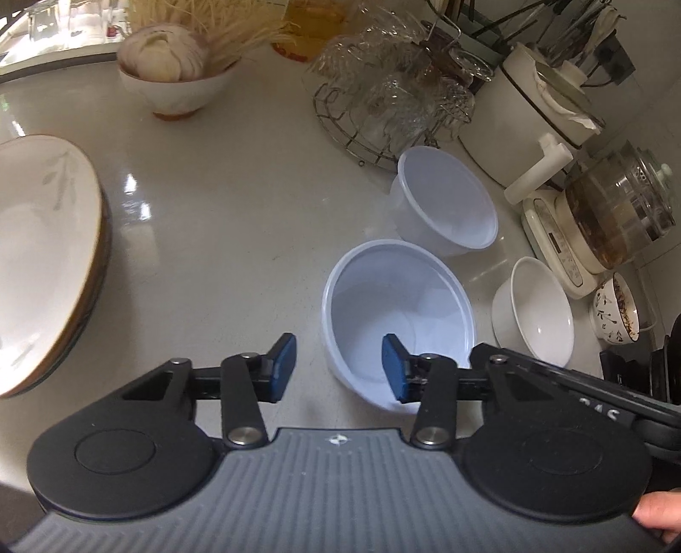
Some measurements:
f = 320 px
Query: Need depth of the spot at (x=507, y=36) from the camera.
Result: The spot at (x=507, y=36) appears at a camera distance of 377 millimeters.
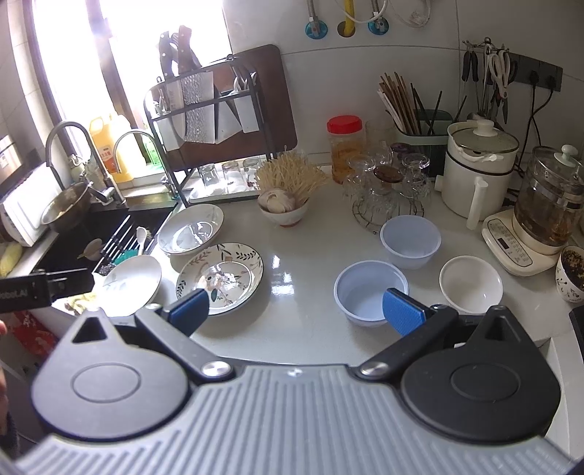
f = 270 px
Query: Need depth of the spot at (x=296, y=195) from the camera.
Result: The spot at (x=296, y=195) appears at a camera distance of 574 millimeters.
